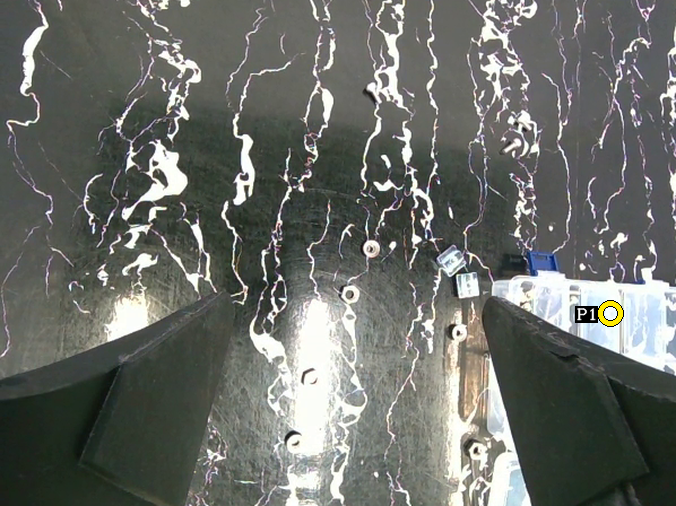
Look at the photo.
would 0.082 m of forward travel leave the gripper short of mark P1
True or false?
true
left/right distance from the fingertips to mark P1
0.234 m right
